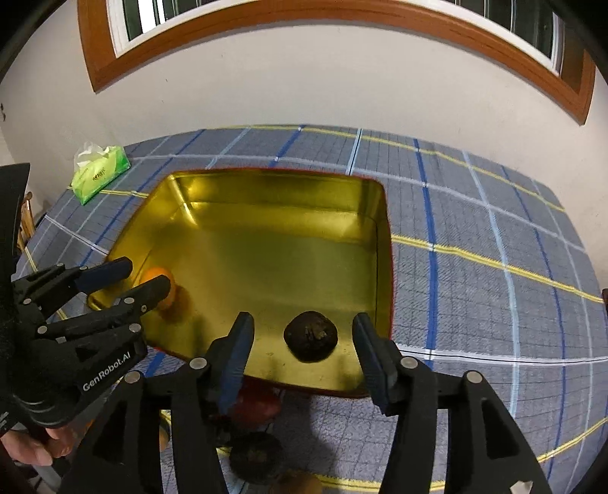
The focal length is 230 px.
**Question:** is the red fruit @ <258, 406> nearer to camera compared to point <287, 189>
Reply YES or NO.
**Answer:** YES

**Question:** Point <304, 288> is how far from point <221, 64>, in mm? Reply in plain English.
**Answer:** The estimated distance from point <304, 288> to point <221, 64> is 569 mm.

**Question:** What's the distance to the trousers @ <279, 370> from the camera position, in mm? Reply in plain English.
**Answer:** This photo doesn't show any trousers.

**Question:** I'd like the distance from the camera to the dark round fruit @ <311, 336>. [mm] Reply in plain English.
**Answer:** Along the camera's viewing axis, the dark round fruit @ <311, 336> is 148 mm out.

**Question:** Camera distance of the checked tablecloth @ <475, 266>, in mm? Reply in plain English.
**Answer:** The z-distance from the camera to the checked tablecloth @ <475, 266> is 197 mm.

